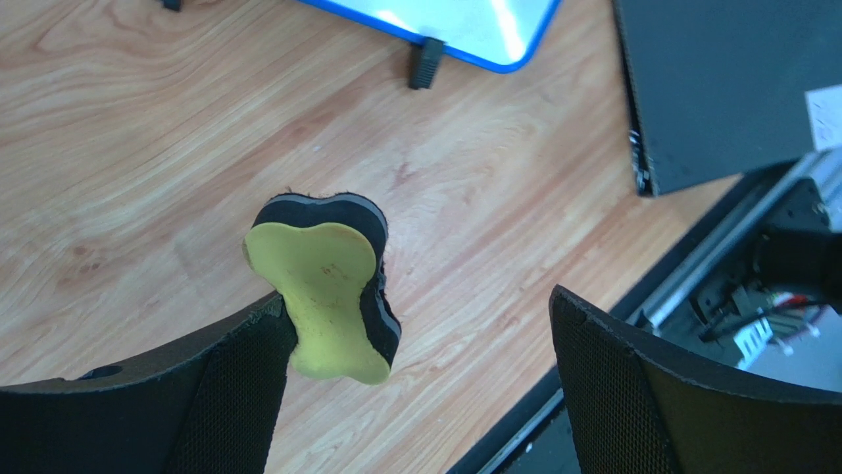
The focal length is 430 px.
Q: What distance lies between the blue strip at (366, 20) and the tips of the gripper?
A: 198 millimeters.
